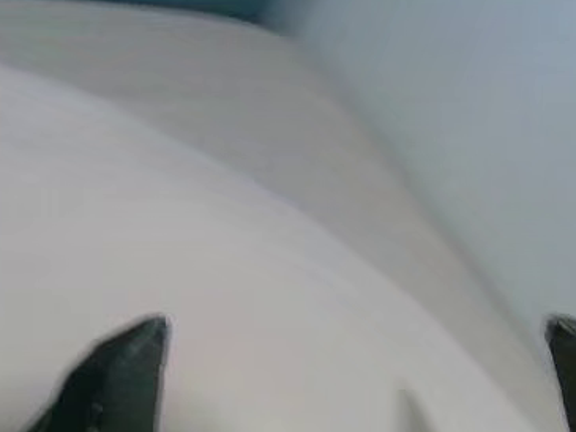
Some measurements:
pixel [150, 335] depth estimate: 10.3cm
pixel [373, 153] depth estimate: 94.6cm
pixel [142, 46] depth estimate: 91.4cm
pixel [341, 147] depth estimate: 93.3cm
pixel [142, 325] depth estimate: 10.8cm
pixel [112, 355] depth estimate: 9.1cm
